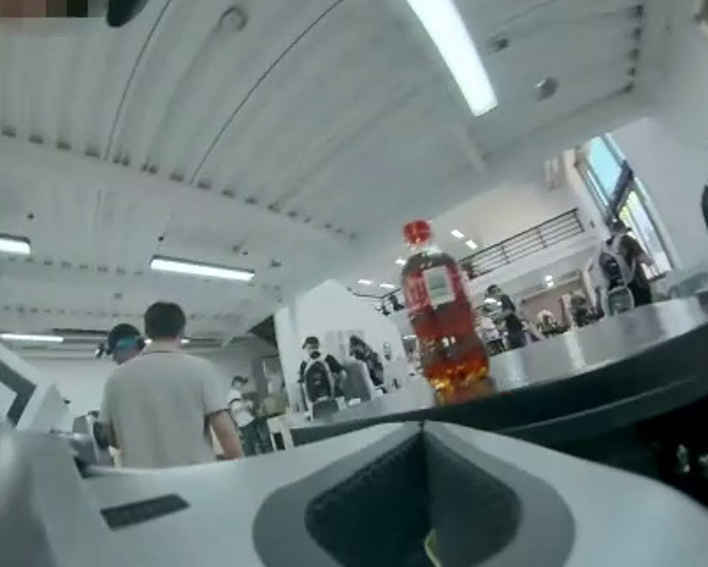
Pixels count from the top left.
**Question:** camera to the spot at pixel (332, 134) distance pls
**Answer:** 2.00 m

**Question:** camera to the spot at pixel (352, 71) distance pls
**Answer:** 1.51 m

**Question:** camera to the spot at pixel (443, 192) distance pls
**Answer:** 2.76 m

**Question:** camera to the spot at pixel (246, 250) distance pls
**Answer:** 3.29 m

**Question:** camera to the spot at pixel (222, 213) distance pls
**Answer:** 2.57 m

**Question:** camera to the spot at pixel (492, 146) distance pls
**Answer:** 2.28 m

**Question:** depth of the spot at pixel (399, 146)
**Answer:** 2.20 m

